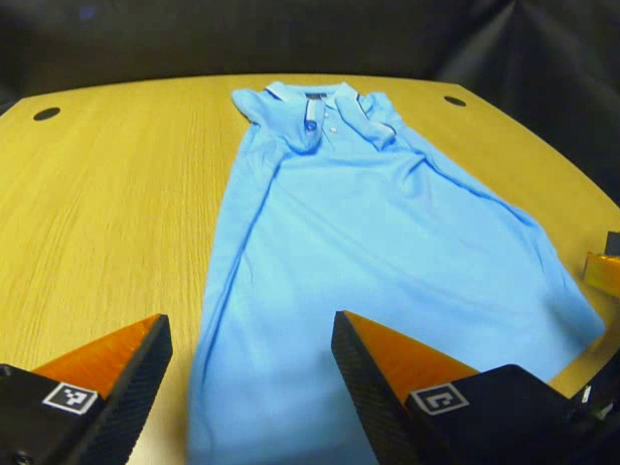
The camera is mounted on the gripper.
Locate the wooden counter with one point.
(65, 223)

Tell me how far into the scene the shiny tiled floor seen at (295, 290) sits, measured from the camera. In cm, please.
Not in frame.

What distance is the spot at (155, 111) from the camera at? In cm, please.
~41.6cm.

